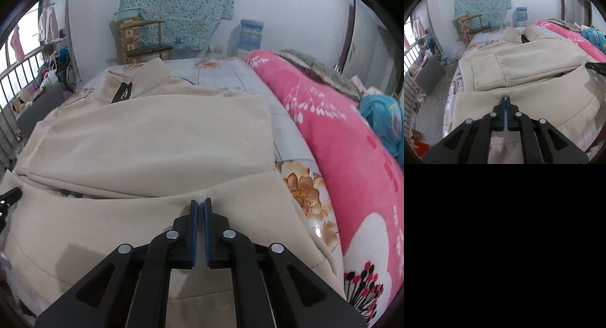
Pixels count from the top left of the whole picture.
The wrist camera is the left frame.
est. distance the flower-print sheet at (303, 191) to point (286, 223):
5.8 cm
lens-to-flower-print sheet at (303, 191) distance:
13.5 cm
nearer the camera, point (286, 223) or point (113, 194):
Point (286, 223)
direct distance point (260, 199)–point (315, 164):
11.2 cm
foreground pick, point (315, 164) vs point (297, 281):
Point (297, 281)
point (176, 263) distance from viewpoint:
6.2 cm
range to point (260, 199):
11.6 cm
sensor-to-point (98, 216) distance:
11.4 cm
